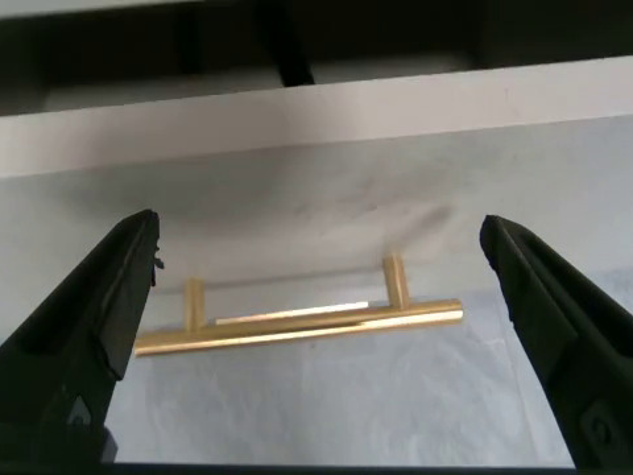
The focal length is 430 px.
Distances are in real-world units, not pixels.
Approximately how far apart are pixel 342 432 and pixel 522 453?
0.256 m

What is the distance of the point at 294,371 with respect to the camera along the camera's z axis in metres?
0.621

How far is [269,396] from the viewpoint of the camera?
61.1 cm

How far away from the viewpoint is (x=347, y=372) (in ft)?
2.048

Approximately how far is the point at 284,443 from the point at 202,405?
0.417 ft

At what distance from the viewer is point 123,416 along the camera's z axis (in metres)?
0.588

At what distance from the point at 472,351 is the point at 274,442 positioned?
312mm

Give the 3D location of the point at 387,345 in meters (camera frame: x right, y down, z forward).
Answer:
(0.101, 0.156, 0.636)

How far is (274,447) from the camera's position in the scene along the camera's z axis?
597mm

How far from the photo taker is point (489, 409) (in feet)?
2.037

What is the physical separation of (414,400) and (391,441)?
6.5cm

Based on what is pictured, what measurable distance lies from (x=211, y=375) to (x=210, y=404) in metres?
0.040

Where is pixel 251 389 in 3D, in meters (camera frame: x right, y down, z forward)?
(-0.095, 0.218, 0.612)

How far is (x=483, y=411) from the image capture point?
24.41 inches

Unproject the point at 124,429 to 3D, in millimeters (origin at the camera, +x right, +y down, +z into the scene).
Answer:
(-270, 269, 586)

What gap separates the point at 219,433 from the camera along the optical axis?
0.595 meters

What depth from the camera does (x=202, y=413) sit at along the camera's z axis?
600 mm
